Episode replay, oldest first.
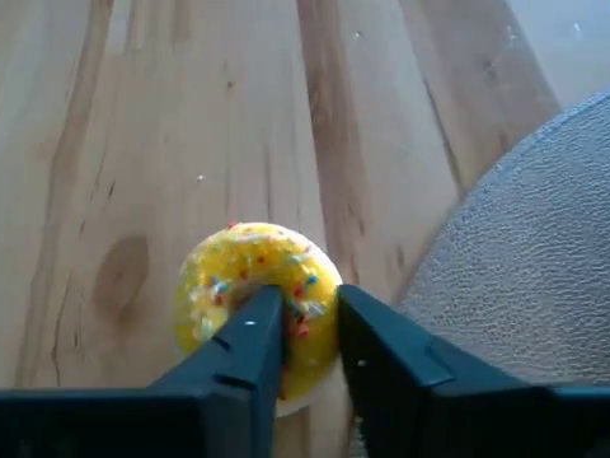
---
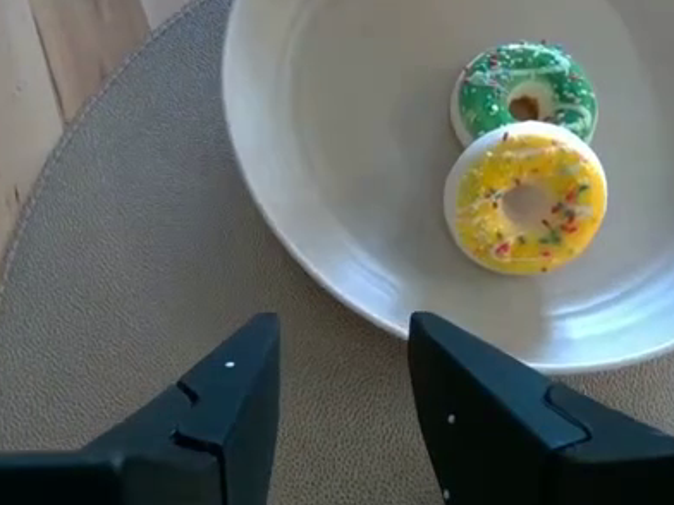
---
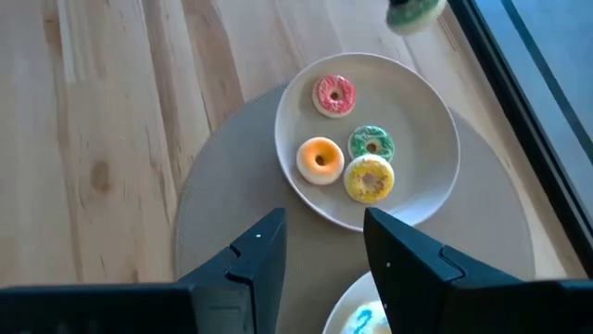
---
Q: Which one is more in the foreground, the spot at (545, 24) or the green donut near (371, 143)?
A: green donut near (371, 143)
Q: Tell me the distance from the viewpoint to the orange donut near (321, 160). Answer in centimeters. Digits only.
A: 30.5
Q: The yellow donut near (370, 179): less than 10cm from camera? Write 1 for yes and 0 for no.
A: 0
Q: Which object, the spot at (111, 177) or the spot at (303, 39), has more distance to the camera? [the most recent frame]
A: spot at (303, 39)
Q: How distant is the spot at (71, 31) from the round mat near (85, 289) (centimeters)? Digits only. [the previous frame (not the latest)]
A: 10.8
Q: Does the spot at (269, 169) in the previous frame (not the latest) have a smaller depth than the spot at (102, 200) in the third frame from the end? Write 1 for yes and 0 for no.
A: 0
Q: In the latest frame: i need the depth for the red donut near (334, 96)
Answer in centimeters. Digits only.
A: 33.0
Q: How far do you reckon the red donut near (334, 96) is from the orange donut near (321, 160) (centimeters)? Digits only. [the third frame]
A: 7.7
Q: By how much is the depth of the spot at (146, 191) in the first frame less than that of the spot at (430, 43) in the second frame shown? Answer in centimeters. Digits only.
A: 7.2
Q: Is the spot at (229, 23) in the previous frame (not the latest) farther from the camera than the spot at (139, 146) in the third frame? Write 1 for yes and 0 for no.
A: 0
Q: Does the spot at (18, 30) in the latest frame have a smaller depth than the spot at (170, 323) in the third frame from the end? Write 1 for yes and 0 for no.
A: 0
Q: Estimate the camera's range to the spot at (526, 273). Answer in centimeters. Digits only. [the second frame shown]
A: 17.6
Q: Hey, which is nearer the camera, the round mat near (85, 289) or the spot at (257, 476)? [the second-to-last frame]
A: spot at (257, 476)
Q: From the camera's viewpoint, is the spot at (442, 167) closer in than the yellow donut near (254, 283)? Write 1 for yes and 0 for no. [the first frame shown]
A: 0
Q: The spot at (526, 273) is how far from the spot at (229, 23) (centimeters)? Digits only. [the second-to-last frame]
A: 12.6
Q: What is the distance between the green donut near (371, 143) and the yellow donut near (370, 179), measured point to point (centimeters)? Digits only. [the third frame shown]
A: 4.5
